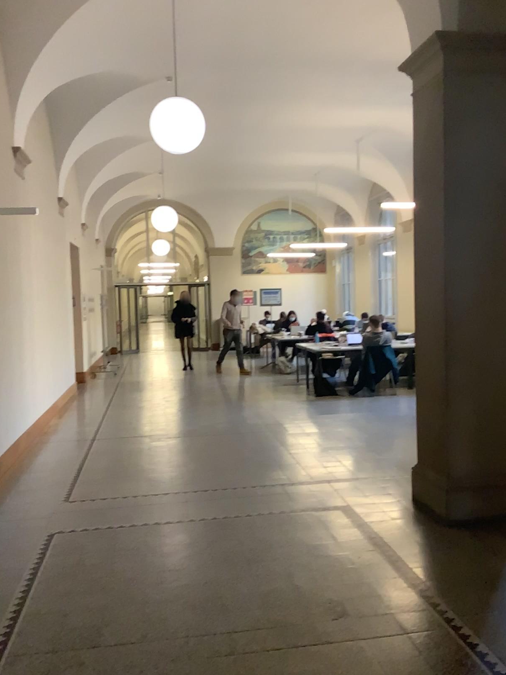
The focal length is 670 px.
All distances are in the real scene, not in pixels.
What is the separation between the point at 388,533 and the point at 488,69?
10.3 feet

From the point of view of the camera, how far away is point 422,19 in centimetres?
470

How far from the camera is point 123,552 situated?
13.6 ft

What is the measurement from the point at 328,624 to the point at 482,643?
69 cm

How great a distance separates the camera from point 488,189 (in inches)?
174

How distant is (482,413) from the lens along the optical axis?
4.54m

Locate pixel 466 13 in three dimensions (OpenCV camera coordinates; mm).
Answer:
(1422, -2155, 4373)

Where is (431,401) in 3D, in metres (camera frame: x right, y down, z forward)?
(1.31, 0.46, 4.84)

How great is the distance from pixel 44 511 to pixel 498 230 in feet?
12.5

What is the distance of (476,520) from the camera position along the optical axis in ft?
14.7

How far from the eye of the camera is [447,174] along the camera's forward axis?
14.8 ft

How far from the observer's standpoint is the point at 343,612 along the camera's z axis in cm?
328

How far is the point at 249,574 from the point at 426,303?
227 cm

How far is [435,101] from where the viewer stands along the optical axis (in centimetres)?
457

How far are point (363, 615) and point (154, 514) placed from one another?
79.8 inches

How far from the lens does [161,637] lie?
3.11m

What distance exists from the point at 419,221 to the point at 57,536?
333 cm

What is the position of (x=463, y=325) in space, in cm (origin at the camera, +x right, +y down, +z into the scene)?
(144, -8, 453)
